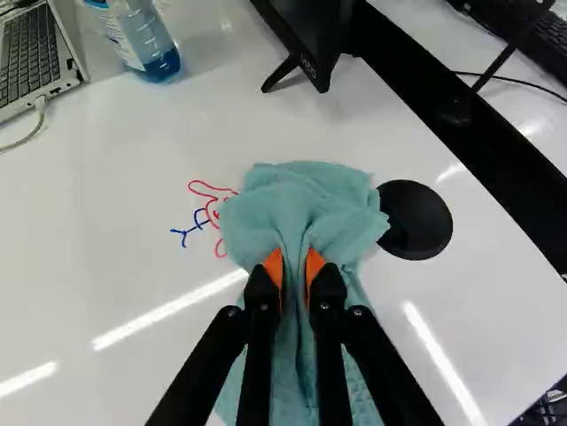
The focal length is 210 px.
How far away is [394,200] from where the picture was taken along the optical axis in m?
0.227

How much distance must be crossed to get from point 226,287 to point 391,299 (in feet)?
0.510

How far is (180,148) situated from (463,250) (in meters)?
0.334

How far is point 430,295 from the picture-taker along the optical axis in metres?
0.195

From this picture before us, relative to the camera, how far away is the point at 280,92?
0.939ft

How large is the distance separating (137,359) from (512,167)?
438 millimetres

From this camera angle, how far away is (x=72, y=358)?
184mm

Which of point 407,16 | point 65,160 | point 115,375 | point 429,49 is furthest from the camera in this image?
point 407,16

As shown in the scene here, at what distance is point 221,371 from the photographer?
0.352 ft

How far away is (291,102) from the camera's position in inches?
11.02

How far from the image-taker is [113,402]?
173mm

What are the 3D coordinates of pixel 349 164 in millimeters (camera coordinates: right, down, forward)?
(66, -66, 245)

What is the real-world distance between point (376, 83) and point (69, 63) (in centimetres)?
45.8

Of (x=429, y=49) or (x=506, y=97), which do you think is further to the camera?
(x=429, y=49)

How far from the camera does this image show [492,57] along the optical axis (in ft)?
0.941

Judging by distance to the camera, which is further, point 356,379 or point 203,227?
point 203,227

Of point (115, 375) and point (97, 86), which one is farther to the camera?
point (97, 86)

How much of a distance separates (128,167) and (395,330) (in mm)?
339

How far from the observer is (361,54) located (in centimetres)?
30.5

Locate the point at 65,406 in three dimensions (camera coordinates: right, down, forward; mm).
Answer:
(-198, 161, 171)

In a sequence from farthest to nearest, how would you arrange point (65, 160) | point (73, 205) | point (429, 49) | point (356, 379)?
point (429, 49) > point (65, 160) > point (73, 205) > point (356, 379)

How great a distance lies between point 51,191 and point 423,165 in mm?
439

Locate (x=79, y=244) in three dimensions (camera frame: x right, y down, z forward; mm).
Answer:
(-228, 25, 221)
